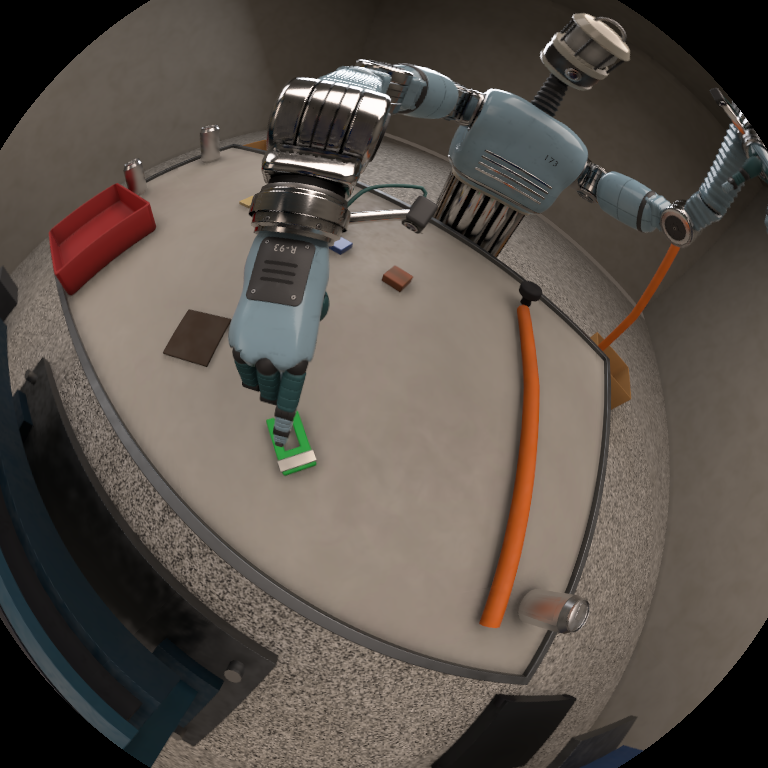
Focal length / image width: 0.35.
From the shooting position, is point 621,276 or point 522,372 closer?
point 522,372

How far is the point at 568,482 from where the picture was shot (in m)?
0.407

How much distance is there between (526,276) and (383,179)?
2.026 meters

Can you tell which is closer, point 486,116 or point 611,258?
point 486,116

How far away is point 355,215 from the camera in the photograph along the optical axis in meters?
0.160

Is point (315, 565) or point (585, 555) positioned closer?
point (315, 565)

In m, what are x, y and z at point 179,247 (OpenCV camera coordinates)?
(-0.441, -0.294, 0.414)

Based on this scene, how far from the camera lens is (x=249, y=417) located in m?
0.323

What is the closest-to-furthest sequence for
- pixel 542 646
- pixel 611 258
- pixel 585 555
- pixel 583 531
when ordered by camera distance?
pixel 542 646
pixel 585 555
pixel 583 531
pixel 611 258

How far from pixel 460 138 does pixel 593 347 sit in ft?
2.302

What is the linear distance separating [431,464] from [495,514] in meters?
0.131

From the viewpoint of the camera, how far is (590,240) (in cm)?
376.1

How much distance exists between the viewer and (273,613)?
30.55 inches

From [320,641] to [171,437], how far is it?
1.135m

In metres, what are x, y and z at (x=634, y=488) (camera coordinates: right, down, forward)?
(2.295, 0.957, 1.591)

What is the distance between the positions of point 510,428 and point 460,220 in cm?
56.9

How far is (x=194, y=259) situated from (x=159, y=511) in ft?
3.604

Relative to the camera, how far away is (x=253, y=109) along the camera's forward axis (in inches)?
100.06

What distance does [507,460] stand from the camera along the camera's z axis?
0.394 metres

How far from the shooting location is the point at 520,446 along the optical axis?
0.397m

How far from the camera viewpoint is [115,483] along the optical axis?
774mm

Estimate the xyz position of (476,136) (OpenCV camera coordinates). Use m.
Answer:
(0.208, -0.556, 0.403)

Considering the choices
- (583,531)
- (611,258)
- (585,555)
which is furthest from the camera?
(611,258)
